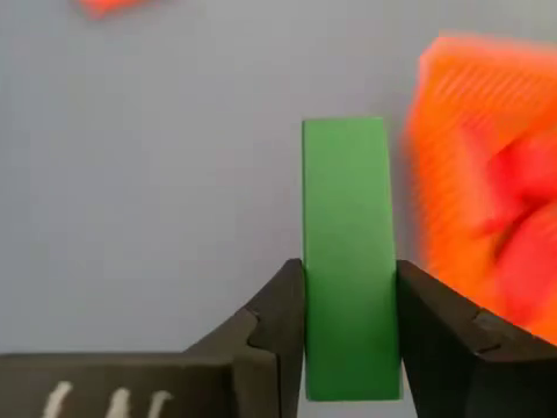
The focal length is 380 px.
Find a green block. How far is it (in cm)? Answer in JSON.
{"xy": [348, 222], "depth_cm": 9.6}
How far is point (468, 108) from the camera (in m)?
0.219
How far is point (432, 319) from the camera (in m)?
0.072
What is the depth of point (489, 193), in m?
0.207
